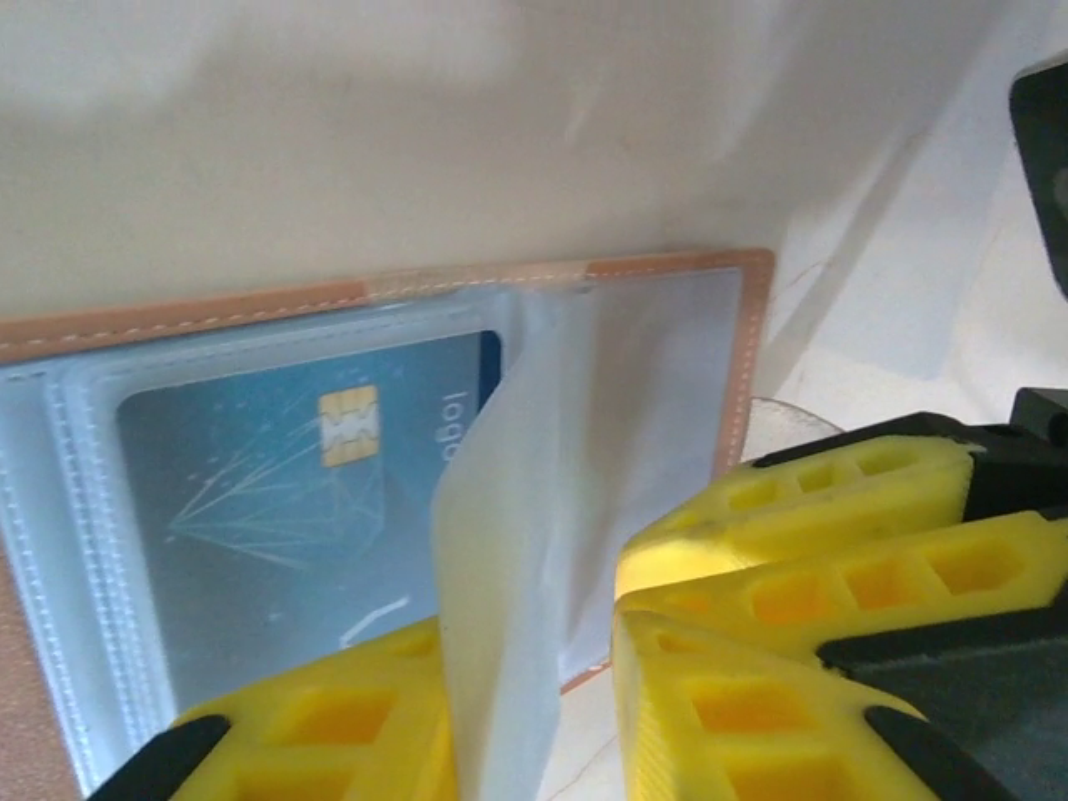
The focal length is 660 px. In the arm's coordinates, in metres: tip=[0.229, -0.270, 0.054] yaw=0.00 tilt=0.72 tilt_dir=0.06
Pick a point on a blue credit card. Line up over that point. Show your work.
Blue credit card: pixel (284, 483)
Spot straight below the gripper: (447, 562)
Error right in the picture ≈ -0.024 m
Error up in the picture ≈ 0.025 m
Picture right, in the arm's axes = (cos(yaw), sin(yaw)) = (cos(0.00), sin(0.00)) = (1.000, 0.000)
Picture up, in the arm's axes = (-sin(yaw), cos(yaw)) = (0.000, 1.000)
Move = error right · picture right + error up · picture up = -0.024 · (1.000, 0.000) + 0.025 · (0.000, 1.000) = (-0.024, 0.025) m
Target = tip + move = (0.229, -0.270) + (-0.024, 0.025) = (0.205, -0.245) m
Distance to move = √((-0.024)² + 0.025²) = 0.035 m
Already lined up (within 0.02 m)? 0.035 ≥ 0.02, so no
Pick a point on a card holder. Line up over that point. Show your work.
Card holder: pixel (217, 493)
Spot straight below the gripper: (447, 562)
Error right in the picture ≈ -0.032 m
Error up in the picture ≈ 0.026 m
Picture right, in the arm's axes = (cos(yaw), sin(yaw)) = (cos(0.00), sin(0.00)) = (1.000, 0.000)
Picture up, in the arm's axes = (-sin(yaw), cos(yaw)) = (0.000, 1.000)
Move = error right · picture right + error up · picture up = -0.032 · (1.000, 0.000) + 0.026 · (0.000, 1.000) = (-0.032, 0.026) m
Target = tip + move = (0.229, -0.270) + (-0.032, 0.026) = (0.197, -0.244) m
Distance to move = √((-0.032)² + 0.026²) = 0.041 m
Already lined up (within 0.02 m)? 0.041 ≥ 0.02, so no
